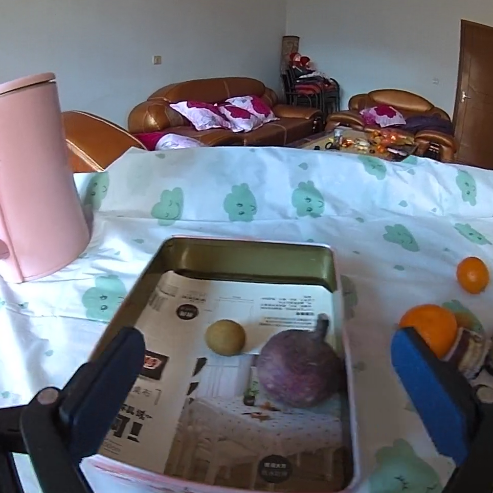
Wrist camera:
| estimated depth of the pink tin | 278mm |
| the small yellow-green fruit at [225, 337] - width | 28mm |
| Distance (the pink kettle at [20, 179], the purple passion fruit at [301, 371]) | 306mm |
